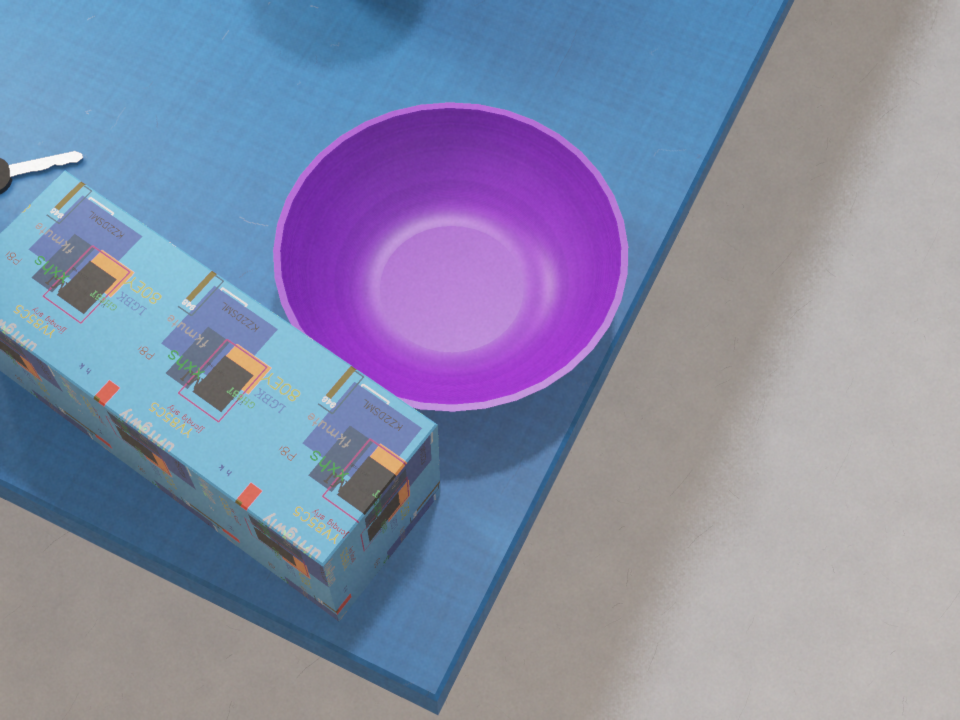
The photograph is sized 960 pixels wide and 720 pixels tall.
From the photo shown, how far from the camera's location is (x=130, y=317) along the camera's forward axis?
56.2 centimetres

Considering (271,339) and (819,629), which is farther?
(819,629)

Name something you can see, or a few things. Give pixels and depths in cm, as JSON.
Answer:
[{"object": "box", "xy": [211, 395], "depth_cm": 54.8}]

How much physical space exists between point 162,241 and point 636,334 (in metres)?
0.902

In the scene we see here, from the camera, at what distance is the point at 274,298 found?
25.69 inches

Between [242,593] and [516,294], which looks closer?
[242,593]

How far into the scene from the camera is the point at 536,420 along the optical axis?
0.628 m

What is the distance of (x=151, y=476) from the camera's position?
600 mm

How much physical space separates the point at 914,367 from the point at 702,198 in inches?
10.89

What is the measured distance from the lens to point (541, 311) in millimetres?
645

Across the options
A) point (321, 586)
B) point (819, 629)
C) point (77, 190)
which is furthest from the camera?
point (819, 629)

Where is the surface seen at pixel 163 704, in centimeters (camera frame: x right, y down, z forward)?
(-28.0, 30.4, 127.0)

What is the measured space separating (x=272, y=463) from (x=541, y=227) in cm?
18.9

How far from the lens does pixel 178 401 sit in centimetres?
54.7

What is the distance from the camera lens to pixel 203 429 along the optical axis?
21.35 inches

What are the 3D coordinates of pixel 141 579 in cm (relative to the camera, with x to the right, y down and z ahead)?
(-31.1, 20.1, 131.9)

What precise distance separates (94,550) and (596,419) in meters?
0.488

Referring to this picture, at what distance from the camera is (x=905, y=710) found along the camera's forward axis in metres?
1.275
